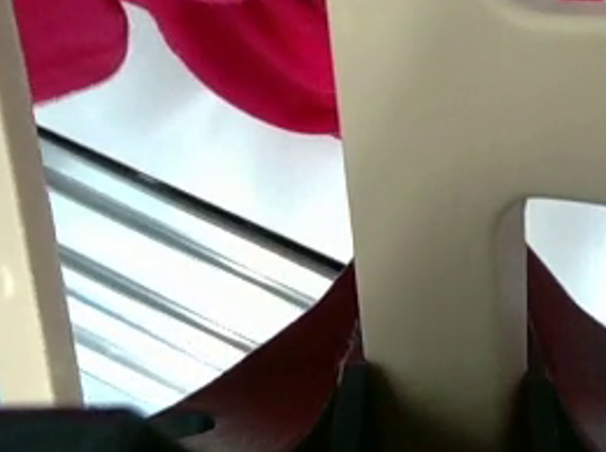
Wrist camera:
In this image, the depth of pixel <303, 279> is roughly 16.9 in.
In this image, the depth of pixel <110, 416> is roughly 1.5 in.
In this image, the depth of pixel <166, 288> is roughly 17.6 in.
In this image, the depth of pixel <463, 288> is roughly 3.4 in.
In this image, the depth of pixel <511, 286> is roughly 3.4 in.
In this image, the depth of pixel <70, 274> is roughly 18.2 in.
